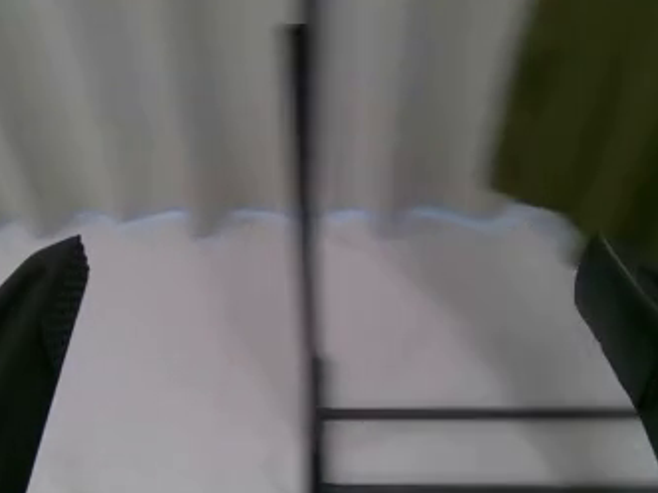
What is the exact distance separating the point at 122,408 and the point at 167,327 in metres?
0.20

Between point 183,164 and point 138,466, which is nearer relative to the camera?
point 138,466

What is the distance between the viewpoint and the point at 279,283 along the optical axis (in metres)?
1.39

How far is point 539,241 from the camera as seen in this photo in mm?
1495

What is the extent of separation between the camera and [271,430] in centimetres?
112.8

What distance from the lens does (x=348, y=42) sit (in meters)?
1.27

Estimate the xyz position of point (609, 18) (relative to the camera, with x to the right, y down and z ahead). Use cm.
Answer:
(27.4, -22.3, 65.9)

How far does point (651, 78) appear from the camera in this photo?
64.1 cm

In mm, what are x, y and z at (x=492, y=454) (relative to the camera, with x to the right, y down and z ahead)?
(273, 351, 1092)

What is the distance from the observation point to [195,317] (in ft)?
4.34

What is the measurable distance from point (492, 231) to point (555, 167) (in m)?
0.74

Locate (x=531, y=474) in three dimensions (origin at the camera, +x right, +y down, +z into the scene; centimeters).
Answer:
(33.1, 37.4, 106.4)

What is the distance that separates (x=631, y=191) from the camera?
0.71 m

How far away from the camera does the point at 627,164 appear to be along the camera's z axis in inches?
27.32

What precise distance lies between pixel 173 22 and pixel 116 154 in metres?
0.35

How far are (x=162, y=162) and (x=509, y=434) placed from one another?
923 mm

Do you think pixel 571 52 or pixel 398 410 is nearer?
pixel 571 52

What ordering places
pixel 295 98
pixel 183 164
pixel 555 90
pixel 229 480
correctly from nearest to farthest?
pixel 295 98 < pixel 555 90 < pixel 229 480 < pixel 183 164

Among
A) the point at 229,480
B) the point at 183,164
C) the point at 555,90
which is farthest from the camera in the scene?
the point at 183,164

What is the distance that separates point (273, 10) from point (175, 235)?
0.57 metres

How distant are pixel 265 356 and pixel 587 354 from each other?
0.61m

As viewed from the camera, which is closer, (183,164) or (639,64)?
(639,64)

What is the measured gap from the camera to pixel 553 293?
137.0 cm
